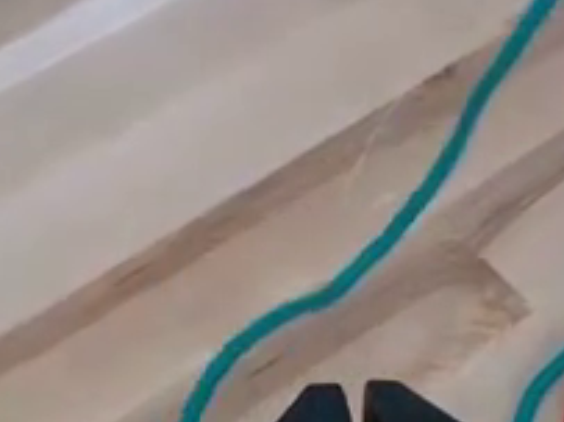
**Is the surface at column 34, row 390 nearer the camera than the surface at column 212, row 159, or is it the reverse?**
surface at column 34, row 390

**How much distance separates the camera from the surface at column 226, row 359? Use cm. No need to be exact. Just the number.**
26

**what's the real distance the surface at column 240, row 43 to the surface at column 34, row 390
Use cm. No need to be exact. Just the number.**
15

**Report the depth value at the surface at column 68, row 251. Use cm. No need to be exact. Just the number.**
28

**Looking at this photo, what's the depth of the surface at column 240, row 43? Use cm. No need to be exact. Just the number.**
33

